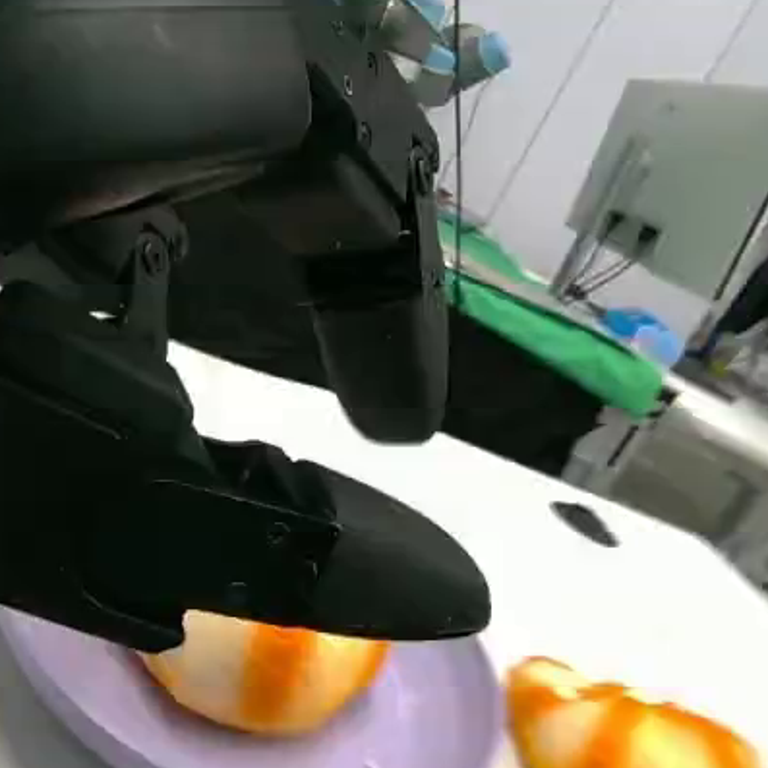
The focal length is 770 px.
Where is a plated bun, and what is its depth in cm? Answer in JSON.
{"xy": [267, 672], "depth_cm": 22.7}
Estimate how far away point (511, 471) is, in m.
0.644
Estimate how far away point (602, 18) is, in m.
2.068
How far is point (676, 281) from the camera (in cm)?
134.5
